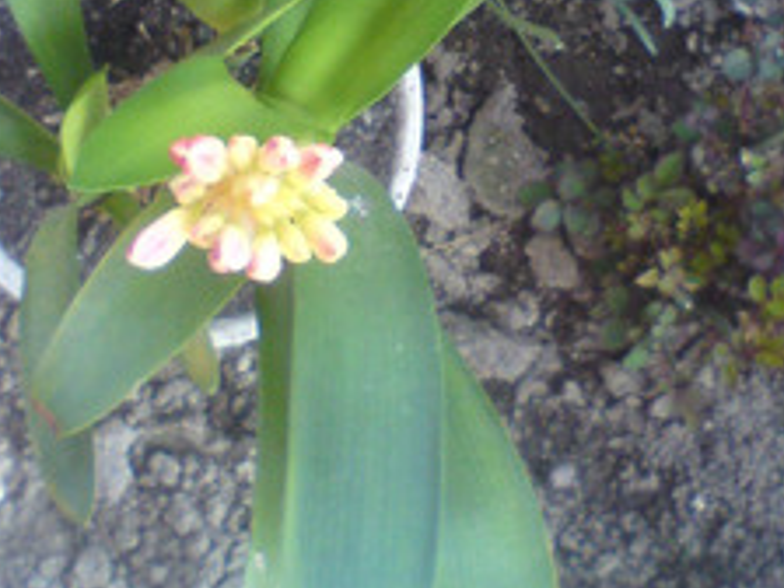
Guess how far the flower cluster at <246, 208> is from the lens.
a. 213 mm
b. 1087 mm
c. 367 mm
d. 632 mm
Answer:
d
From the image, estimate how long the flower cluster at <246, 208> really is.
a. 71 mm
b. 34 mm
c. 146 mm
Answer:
a
